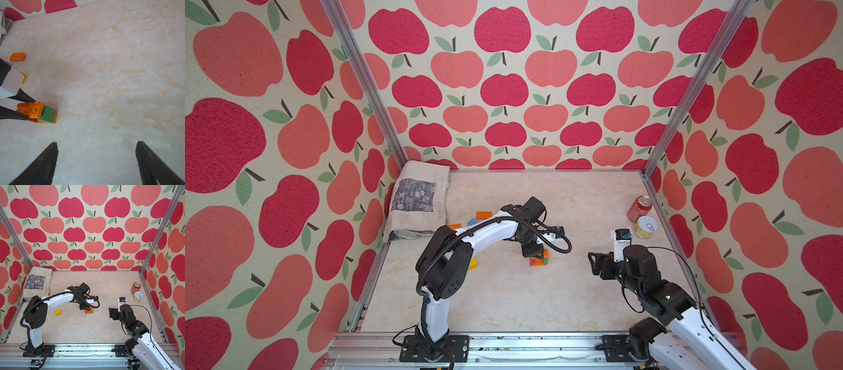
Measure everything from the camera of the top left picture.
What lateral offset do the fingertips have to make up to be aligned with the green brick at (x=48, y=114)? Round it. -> Left 0.12 meters
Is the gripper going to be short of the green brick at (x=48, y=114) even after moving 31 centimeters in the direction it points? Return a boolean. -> False
